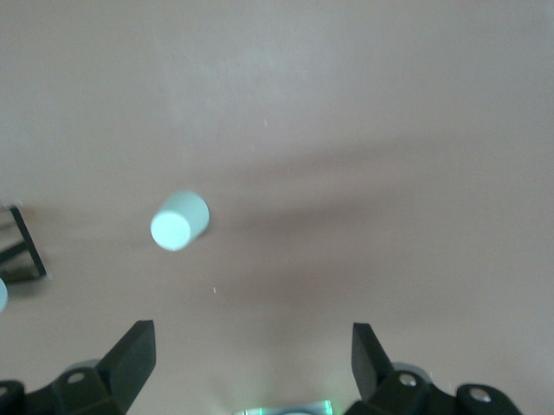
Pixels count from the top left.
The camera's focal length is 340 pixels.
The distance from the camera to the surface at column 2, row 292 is 49.9 cm.
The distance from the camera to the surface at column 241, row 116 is 50.1 cm.
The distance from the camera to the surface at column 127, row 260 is 57.1 cm.
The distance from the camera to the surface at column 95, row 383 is 10.8 cm.
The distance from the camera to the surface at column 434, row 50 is 47.3 cm.
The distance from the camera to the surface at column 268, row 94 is 49.2 cm.
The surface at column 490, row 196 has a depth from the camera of 53.5 cm.
